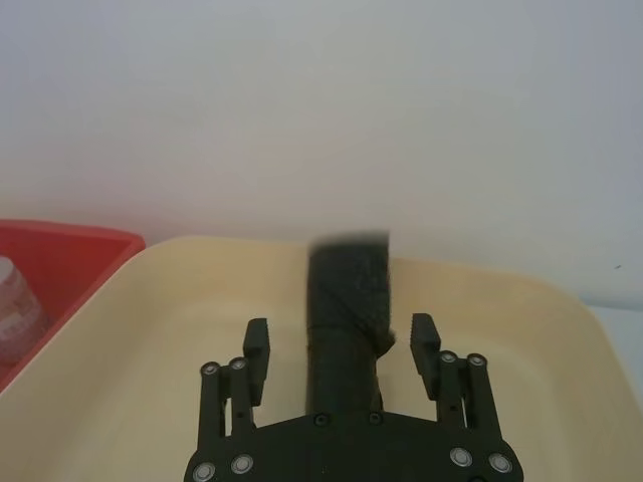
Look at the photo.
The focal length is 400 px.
Question: What's the distance to the spot at pixel [176, 133] from the camera position? No need to be exact. Reply in plain English.
Answer: From where the picture was taken, the spot at pixel [176, 133] is about 0.31 m away.

Question: In this picture, how far from the camera is the spot at pixel [260, 179]? No need to be exact. Reply in plain English.
Answer: The range from the camera to the spot at pixel [260, 179] is 0.32 m.

Question: Please tell me whether the spot at pixel [606, 108] or the spot at pixel [559, 190] is farther from the camera. Reply in plain English.
Answer: In this photo, of the spot at pixel [606, 108] and the spot at pixel [559, 190], the more distant one is the spot at pixel [559, 190].

Question: Estimate the distance from the camera to the spot at pixel [476, 101]. No need to be exact. Reply in plain English.
Answer: The spot at pixel [476, 101] sits 0.24 m from the camera.

Question: Camera-to-spot at pixel [366, 211] range? No need to be exact. Reply in plain English.
Answer: The camera sees the spot at pixel [366, 211] at a depth of 0.31 m.

Question: Checking: how far is the spot at pixel [72, 95] from my camera right now? No need to be exact. Reply in plain English.
Answer: The range from the camera to the spot at pixel [72, 95] is 0.31 m.

